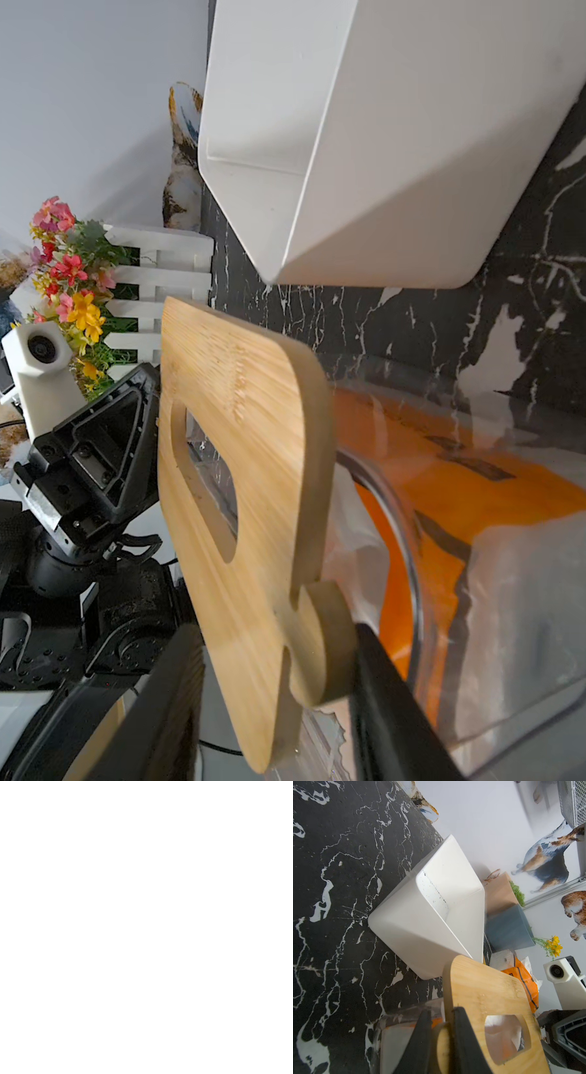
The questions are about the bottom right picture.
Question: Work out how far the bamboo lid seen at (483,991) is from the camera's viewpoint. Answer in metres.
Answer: Roughly 0.131 m.

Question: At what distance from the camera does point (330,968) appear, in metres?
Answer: Roughly 0.156 m.

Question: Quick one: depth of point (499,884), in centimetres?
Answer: Roughly 56.6 cm.

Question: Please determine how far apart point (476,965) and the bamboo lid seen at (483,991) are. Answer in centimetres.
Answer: Roughly 2.0 cm.

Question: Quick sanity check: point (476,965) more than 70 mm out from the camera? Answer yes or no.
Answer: Yes.

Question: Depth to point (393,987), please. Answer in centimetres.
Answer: Roughly 20.3 cm.

